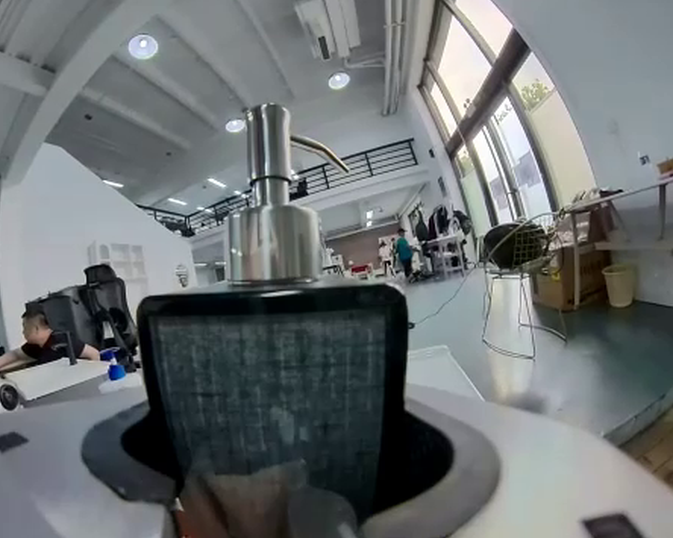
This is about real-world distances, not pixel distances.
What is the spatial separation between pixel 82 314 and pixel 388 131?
7.383 meters

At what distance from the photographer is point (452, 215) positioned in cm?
450.6

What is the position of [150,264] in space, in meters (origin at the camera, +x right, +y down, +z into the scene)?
(-3.469, -0.087, 3.448)

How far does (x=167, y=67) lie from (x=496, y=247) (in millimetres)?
6789

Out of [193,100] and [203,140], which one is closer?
[193,100]

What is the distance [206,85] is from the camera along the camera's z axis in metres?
4.344

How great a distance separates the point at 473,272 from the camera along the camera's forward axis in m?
4.119

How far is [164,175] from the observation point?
635.4cm

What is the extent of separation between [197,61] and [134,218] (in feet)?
13.194

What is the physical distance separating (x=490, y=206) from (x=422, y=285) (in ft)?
6.034

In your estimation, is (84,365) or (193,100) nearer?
(84,365)

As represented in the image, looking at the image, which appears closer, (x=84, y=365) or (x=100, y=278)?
(x=84, y=365)

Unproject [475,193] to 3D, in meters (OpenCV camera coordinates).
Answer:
(2.741, -1.440, 4.210)

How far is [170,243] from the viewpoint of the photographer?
13.735ft

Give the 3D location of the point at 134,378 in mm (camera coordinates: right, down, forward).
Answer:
(-336, 193, 275)

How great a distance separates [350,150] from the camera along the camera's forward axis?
6111 mm

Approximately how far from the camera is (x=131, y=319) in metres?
1.482

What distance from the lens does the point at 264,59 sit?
165.66 inches

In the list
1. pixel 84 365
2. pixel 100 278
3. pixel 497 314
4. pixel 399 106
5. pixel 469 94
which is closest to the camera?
pixel 84 365

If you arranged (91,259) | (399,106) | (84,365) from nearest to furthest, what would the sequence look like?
(84,365)
(91,259)
(399,106)

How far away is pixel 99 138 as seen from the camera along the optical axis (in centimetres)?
370.3

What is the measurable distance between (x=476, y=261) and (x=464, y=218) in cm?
93.3

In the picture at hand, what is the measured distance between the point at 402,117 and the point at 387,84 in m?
1.316
